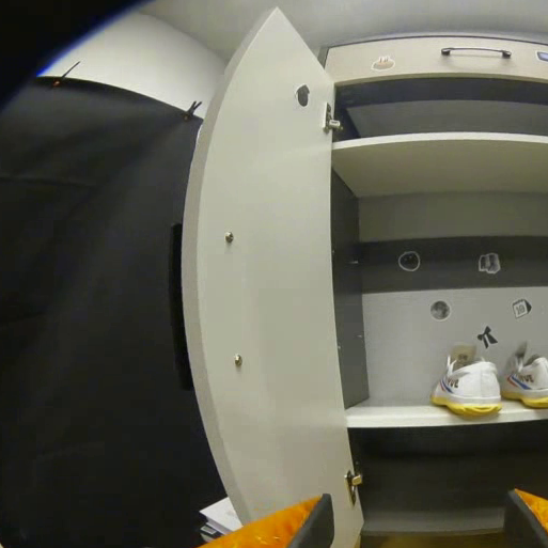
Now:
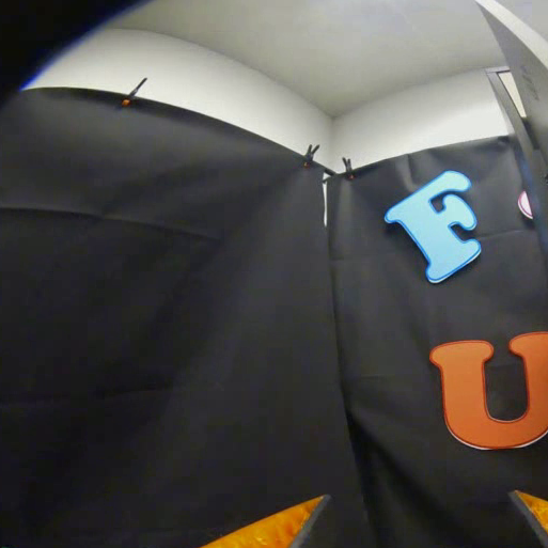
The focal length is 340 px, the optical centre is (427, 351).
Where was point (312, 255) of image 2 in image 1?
[170, 197]
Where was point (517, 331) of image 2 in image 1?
hidden
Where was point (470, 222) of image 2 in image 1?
hidden
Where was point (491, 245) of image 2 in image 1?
hidden
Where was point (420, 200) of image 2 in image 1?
hidden
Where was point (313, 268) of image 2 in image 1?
[169, 208]
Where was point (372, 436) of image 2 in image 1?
hidden
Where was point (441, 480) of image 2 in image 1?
hidden
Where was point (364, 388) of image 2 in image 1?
hidden
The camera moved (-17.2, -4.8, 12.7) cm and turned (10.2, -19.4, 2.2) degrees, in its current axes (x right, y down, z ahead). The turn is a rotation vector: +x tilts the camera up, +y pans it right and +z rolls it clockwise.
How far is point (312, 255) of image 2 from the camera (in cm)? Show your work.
Match in image 1: (170, 197)
Lens distortion: too large to triangulate
Depth ≈ 80.5 cm
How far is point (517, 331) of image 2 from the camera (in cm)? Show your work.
Match in image 1: hidden, so can't triangulate
Depth ≈ 82.0 cm
